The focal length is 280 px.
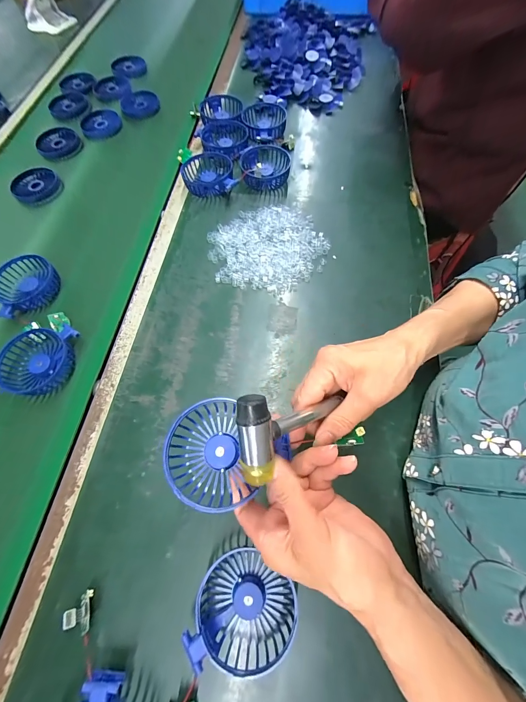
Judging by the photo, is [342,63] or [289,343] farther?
[342,63]

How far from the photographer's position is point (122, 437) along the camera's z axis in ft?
1.117

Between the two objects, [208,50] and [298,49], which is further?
[208,50]

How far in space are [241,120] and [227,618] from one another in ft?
2.492

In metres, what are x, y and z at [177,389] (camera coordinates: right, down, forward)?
(-0.110, 0.050, 0.364)

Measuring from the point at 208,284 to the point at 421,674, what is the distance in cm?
43.3

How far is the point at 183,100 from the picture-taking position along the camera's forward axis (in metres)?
0.932

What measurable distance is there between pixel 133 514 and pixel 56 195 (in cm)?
59.6

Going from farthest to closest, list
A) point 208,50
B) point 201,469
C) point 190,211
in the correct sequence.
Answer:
point 208,50, point 190,211, point 201,469

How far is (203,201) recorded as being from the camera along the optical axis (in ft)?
1.608

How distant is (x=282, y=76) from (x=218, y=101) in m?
0.166

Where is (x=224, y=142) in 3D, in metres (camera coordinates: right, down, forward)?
(-0.073, -0.398, 0.538)

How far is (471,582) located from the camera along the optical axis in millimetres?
211

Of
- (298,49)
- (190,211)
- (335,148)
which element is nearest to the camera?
(190,211)

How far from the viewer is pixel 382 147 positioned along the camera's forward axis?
1.760 ft

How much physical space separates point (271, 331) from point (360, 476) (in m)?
0.212

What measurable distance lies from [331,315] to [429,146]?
409mm

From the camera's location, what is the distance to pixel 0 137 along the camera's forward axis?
63.1cm

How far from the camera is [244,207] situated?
485 millimetres

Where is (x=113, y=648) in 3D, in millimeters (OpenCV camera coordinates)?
(-141, 279, 265)

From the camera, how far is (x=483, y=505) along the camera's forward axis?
0.690 feet

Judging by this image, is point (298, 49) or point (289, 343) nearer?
point (289, 343)

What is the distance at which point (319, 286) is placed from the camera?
1.390ft
